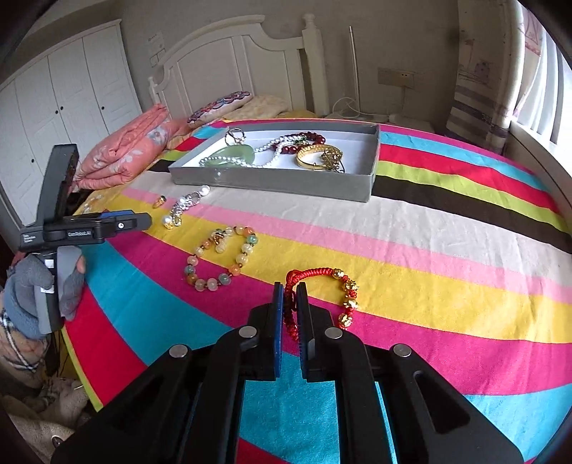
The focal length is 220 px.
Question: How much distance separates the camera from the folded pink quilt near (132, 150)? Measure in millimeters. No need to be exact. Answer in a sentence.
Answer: The camera is 860 mm from the folded pink quilt near (132, 150).

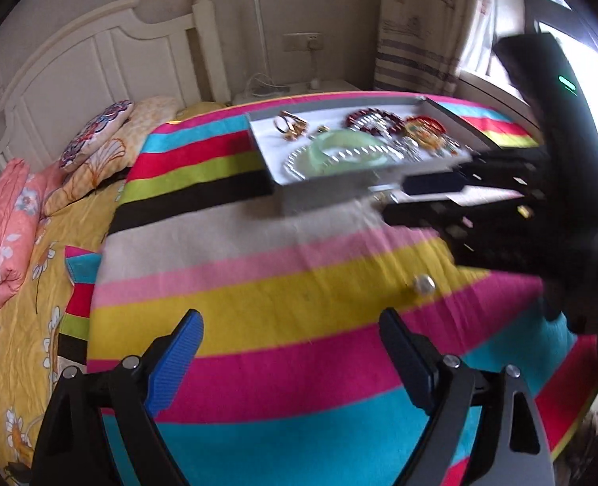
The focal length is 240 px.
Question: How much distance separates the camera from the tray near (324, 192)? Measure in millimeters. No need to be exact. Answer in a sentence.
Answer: The camera is 186 mm from the tray near (324, 192).

